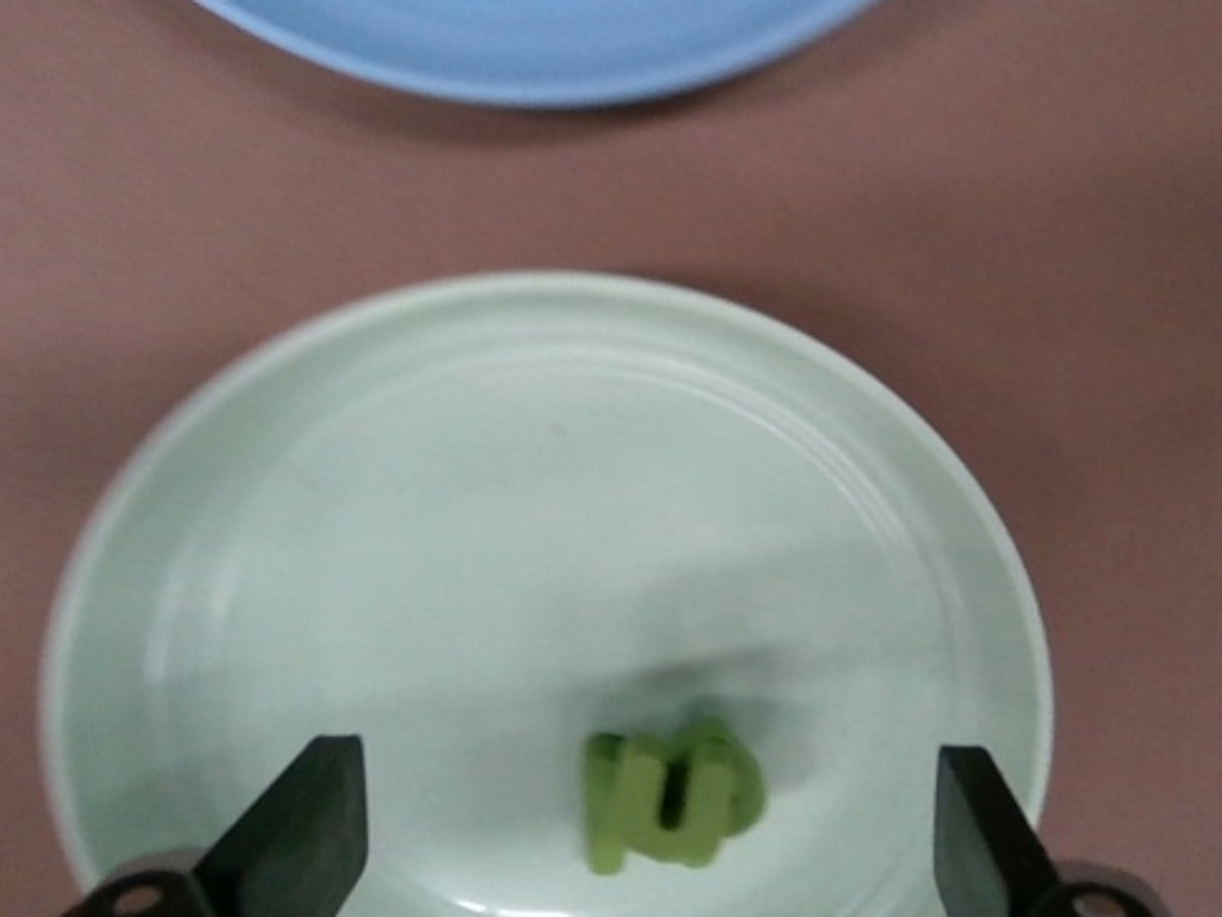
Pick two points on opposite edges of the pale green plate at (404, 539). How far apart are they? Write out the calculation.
Actual span ≈ 18.9 cm
Edges: (46, 643), (1045, 643)
Span in the image = 1045 − 46 = 999 px
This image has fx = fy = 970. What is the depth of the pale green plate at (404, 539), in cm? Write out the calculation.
Distance = focal length × actual span / span in the image = 970 × 18.9 / 999 = 18.4 cm
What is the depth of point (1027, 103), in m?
0.19
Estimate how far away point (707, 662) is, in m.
0.21
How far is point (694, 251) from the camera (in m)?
0.19
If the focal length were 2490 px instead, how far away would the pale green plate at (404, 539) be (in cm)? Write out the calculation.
Distance = focal length × actual span / span in the image = 2490 × 18.9 / 999 = 47.1 cm
